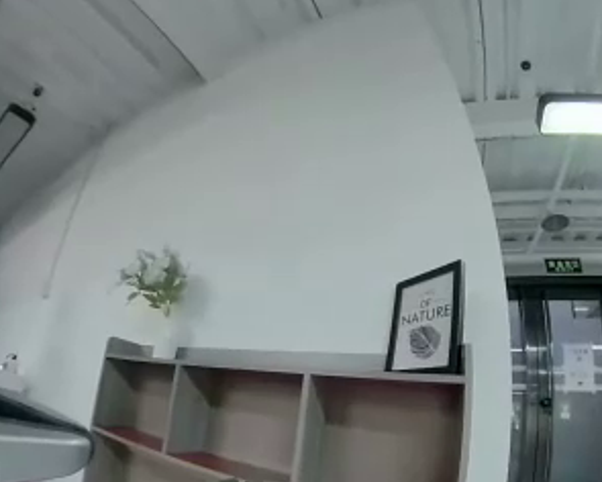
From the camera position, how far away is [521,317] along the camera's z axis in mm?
2901

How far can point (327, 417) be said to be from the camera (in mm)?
555

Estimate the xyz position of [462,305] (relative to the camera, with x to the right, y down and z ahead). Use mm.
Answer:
(271, 95, 496)

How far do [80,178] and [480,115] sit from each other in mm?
2516

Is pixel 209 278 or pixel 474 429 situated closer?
pixel 474 429

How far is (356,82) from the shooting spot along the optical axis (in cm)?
107.3

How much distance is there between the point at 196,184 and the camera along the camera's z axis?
114.0 cm

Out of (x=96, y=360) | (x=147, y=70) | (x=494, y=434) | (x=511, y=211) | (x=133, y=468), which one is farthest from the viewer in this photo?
(x=511, y=211)

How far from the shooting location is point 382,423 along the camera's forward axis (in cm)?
51.7

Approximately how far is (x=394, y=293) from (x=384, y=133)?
47.6 centimetres

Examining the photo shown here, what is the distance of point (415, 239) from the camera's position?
0.70 m

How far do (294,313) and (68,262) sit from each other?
1.39 metres

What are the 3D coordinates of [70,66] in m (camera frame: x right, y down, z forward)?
(-1.333, -1.185, 1.576)

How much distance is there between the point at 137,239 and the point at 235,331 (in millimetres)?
672

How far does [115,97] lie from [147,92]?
233mm

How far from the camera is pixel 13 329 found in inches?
55.49

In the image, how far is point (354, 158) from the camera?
2.934 ft

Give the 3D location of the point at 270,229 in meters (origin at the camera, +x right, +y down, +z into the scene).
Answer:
(-0.084, -0.033, 0.881)

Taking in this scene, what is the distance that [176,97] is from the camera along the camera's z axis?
1676mm

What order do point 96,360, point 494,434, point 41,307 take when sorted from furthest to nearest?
point 41,307, point 96,360, point 494,434

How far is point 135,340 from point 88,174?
146.8cm

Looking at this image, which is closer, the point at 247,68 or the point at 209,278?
the point at 209,278

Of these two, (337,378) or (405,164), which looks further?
(405,164)
